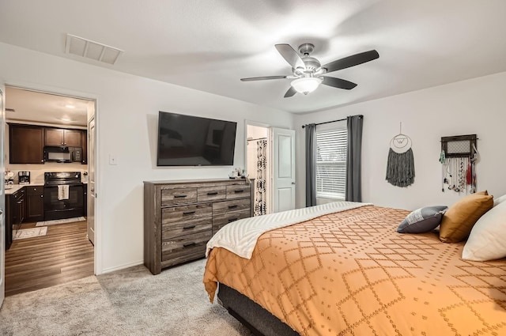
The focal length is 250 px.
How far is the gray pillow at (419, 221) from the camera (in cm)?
182.5
